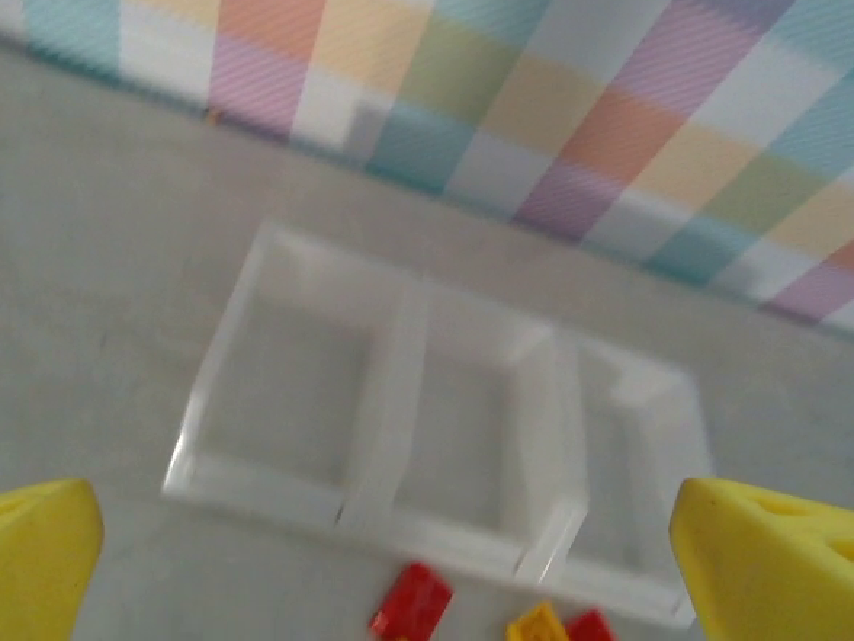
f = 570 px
Q: If I want a cropped picture showing the yellow lego @ (x=539, y=618) without the red lego @ (x=410, y=612), should I cut from the left or right side?
A: Left.
Q: Which direction, left or right, in the camera's frame, would you tell someone to slide the gripper so it sits level with the yellow lego @ (x=539, y=618) side to side?
A: Right.
